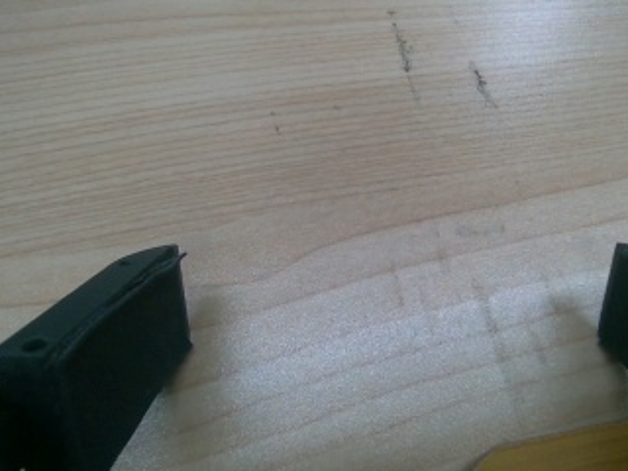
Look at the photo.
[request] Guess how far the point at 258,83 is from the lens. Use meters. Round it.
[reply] 0.13 m
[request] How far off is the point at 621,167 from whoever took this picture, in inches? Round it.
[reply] 4 in
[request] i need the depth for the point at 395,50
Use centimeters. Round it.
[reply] 14 cm
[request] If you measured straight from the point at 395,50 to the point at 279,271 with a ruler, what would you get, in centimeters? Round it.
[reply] 8 cm
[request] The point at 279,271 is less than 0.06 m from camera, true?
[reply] no
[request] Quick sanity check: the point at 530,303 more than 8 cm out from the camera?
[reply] yes
